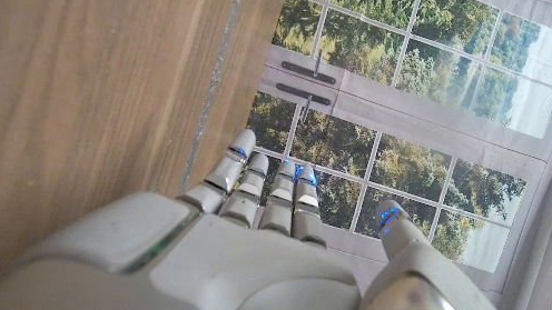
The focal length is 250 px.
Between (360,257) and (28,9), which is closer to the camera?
(28,9)

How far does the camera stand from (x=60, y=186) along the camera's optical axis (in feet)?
0.499

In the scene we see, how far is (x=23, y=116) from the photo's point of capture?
0.124 m

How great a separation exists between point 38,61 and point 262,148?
1.474ft

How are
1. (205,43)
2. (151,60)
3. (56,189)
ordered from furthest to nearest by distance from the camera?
(205,43) > (151,60) > (56,189)

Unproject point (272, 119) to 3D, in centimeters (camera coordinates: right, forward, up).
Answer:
(-0.4, 56.5, 7.2)

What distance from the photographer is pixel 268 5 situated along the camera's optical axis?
444mm

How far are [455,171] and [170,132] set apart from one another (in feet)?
1.985

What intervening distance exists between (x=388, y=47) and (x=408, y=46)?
0.046m

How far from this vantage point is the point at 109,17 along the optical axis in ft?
0.492

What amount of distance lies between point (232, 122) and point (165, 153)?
0.204 m

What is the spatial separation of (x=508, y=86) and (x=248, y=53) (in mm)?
596

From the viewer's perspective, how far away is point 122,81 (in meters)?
0.173

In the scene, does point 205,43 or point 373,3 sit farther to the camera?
point 373,3

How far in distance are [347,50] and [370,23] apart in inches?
2.92

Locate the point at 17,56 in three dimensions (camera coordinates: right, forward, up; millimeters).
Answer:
(-99, 116, 35)

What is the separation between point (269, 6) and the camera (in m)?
0.453

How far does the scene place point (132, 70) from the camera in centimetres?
17.8

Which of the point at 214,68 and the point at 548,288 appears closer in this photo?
the point at 214,68

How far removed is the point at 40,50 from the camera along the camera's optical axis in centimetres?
12.3

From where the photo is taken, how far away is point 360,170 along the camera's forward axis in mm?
557

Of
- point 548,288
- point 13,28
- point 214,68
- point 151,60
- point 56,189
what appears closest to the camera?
point 13,28

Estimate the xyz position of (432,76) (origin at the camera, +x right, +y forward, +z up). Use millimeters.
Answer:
(362, 539, 169)
